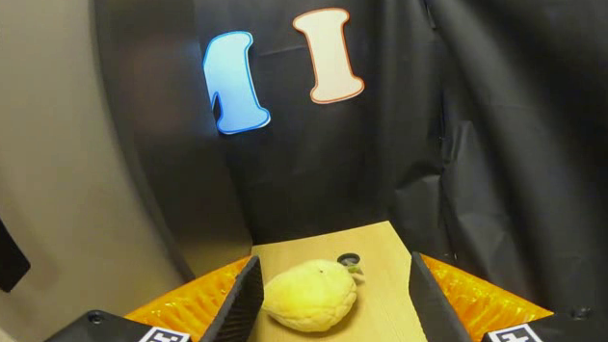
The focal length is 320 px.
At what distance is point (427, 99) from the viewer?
2.701ft

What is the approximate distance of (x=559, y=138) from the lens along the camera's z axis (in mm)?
429

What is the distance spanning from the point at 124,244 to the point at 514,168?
2.336 feet

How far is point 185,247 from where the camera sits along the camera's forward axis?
0.340 meters

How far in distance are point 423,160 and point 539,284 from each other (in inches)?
21.17

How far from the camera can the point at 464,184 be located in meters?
0.779

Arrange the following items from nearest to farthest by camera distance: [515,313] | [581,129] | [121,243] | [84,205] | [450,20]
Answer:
[515,313] < [84,205] < [121,243] < [581,129] < [450,20]

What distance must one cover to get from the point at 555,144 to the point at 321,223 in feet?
2.350

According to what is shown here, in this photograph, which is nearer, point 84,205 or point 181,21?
point 84,205

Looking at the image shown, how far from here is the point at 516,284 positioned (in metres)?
0.596

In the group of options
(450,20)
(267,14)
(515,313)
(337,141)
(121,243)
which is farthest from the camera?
(337,141)

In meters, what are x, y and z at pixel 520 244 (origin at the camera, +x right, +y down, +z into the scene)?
(0.515, 0.223, 0.594)

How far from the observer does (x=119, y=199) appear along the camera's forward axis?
0.847 ft

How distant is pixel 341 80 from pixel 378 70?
12.3 cm

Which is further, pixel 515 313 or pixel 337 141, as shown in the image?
pixel 337 141

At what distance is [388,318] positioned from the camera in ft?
1.672

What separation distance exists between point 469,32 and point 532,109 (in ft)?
0.881

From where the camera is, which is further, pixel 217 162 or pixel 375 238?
pixel 375 238

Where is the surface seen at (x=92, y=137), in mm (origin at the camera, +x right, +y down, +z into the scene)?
(-190, -27, 227)

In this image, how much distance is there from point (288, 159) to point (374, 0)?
0.616 meters

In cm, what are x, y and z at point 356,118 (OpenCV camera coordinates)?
(15.6, -17.7, 90.4)

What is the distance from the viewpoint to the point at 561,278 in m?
0.439

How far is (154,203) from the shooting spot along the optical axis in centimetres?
29.6
